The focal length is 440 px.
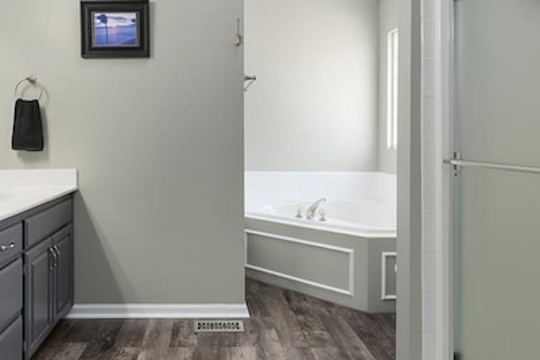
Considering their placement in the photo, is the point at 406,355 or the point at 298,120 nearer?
the point at 406,355

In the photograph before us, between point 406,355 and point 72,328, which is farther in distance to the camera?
point 72,328

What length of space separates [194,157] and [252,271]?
49.6 inches

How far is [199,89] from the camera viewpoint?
8.84ft

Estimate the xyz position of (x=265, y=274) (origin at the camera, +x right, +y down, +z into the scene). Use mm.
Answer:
(-47, 722, 3501)

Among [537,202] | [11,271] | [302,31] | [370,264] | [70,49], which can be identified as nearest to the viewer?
[537,202]

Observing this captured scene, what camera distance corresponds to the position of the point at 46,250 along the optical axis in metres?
2.21

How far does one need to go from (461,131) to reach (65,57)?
2228 mm

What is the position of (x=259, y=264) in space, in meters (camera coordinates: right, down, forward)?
(-0.10, 0.66, 3.54)

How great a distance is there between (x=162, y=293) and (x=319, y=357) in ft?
3.36

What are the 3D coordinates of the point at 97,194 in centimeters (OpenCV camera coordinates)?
(-109, 9, 268)

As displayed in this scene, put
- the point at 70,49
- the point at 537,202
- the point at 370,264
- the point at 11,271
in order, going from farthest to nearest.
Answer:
the point at 370,264 → the point at 70,49 → the point at 11,271 → the point at 537,202

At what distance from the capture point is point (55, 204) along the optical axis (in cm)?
233

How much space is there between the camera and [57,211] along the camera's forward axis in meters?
2.35

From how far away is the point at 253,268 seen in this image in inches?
140

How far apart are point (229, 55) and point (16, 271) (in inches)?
66.5

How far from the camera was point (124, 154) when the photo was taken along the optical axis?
8.79 feet

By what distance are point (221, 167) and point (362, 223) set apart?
1998 mm

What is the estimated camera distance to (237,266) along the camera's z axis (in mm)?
2828

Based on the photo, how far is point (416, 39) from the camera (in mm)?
1857

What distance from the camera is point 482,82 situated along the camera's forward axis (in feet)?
5.61

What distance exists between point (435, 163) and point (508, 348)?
692 mm

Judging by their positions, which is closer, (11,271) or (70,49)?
(11,271)
